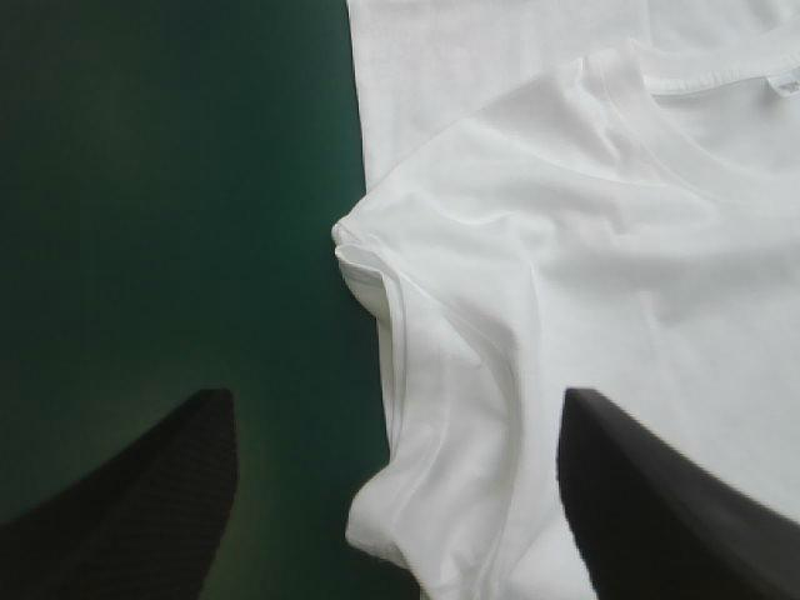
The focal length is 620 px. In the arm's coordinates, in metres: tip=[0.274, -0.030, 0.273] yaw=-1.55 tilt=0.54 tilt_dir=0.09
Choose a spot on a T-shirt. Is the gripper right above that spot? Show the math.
T-shirt: at (593, 234)
Spot straight below the gripper: (417, 397)
Gap right in the image ≈ 0.094 m
Gap up in the image ≈ 0.080 m
Image right, in the arm's axes = (cos(yaw), sin(yaw)) = (cos(-1.55), sin(-1.55)) = (0.021, -1.000)
Image up, in the arm's axes = (-sin(yaw), cos(yaw)) = (1.000, 0.021)
Move = gap right × image right + gap up × image up = 0.094 × (0.021, -1.000) + 0.080 × (1.000, 0.021) = (0.082, -0.092) m
New position = tip + move = (0.274, -0.030) + (0.082, -0.092) = (0.356, -0.122) m
Distance to move = √(0.082² + (-0.092)²) = 0.123 m
Lined up (within 0.02 m)? 0.123 ≥ 0.02, so no
